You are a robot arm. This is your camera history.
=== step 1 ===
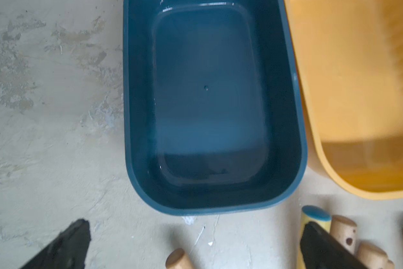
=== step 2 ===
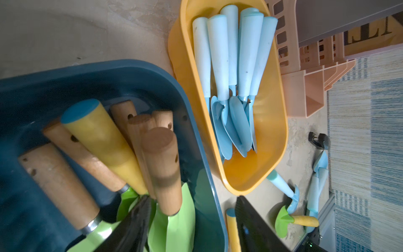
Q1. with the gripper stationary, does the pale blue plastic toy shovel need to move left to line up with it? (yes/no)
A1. yes

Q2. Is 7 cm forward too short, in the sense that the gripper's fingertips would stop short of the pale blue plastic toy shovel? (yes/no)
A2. yes

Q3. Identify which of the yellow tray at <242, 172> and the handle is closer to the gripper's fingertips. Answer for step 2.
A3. the handle

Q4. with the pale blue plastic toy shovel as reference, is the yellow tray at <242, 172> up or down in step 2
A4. down

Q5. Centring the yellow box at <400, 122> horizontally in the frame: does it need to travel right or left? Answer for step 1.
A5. left

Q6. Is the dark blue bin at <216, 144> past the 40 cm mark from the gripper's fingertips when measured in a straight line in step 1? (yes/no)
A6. no

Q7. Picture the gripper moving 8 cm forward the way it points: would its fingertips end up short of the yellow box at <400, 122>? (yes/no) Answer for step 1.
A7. yes

